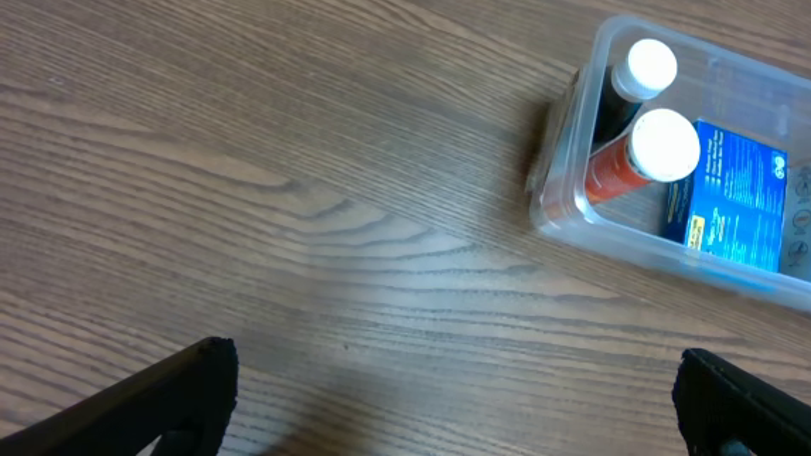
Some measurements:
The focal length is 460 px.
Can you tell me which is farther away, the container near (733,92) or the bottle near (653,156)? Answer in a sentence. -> Of the container near (733,92) and the bottle near (653,156), the one with the larger depth is the container.
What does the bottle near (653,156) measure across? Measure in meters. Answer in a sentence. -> The real width of the bottle near (653,156) is roughly 0.027 meters.
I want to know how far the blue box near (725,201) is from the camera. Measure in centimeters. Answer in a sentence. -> Along the camera's viewing axis, the blue box near (725,201) is 33.4 centimeters out.
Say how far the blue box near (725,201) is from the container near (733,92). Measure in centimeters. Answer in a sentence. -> From the blue box near (725,201) to the container near (733,92) it is 7.9 centimeters.
